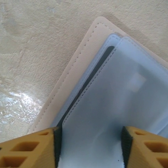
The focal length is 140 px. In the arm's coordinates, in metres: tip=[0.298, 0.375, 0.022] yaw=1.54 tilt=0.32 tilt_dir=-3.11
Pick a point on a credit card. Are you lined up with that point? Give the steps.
Credit card: pixel (84, 87)
Where the gripper would land: (91, 131)
Error right in the image ≈ -0.005 m
Error up in the image ≈ 0.031 m
Image right, in the arm's axes = (cos(yaw), sin(yaw)) = (cos(1.54), sin(1.54)) = (0.031, 1.000)
Image up, in the arm's axes = (-sin(yaw), cos(yaw)) = (-1.000, 0.031)
Move = error right · image right + error up · image up = -0.005 · (0.031, 1.000) + 0.031 · (-1.000, 0.031) = (-0.031, -0.004) m
Target = tip + move = (0.298, 0.375) + (-0.031, -0.004) = (0.267, 0.371) m
Distance to move = √((-0.031)² + (-0.004)²) = 0.031 m
Lined up (within 0.02 m)? 0.031 ≥ 0.02, so no
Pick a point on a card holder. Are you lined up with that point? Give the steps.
Card holder: pixel (74, 66)
Where the gripper would land: (91, 131)
Error right in the image ≈ -0.012 m
Error up in the image ≈ 0.045 m
Image right, in the arm's axes = (cos(yaw), sin(yaw)) = (cos(1.54), sin(1.54)) = (0.031, 1.000)
Image up, in the arm's axes = (-sin(yaw), cos(yaw)) = (-1.000, 0.031)
Move = error right · image right + error up · image up = -0.012 · (0.031, 1.000) + 0.045 · (-1.000, 0.031) = (-0.045, -0.011) m
Target = tip + move = (0.298, 0.375) + (-0.045, -0.011) = (0.253, 0.364) m
Distance to move = √((-0.045)² + (-0.011)²) = 0.046 m
Lined up (within 0.02 m)? 0.046 ≥ 0.02, so no
